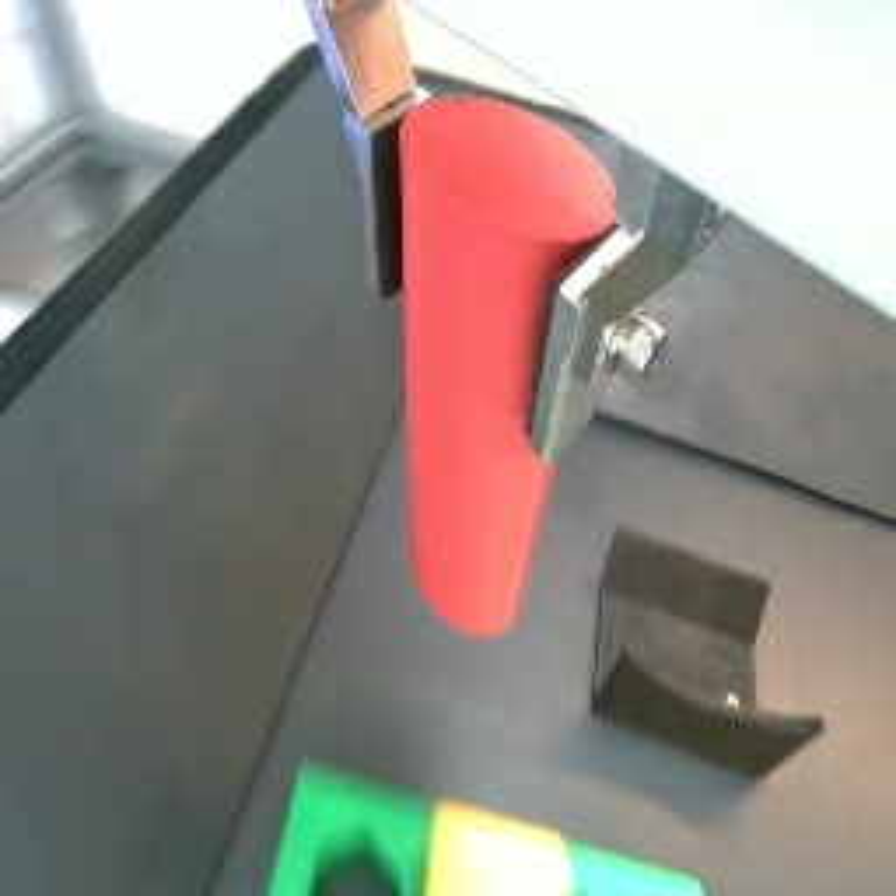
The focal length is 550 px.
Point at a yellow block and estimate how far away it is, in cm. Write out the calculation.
Location: (470, 852)
Edge pixels: (432, 848), (565, 848)
Size in the image = 565 − 432 = 133 px
Real size ≈ 6.3 cm
Distance = focal length × real size / size in the image = 550 × 6.3 / 133 = 26.1 cm
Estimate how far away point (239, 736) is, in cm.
34.5
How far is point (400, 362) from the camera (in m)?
0.530
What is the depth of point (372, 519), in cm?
46.2
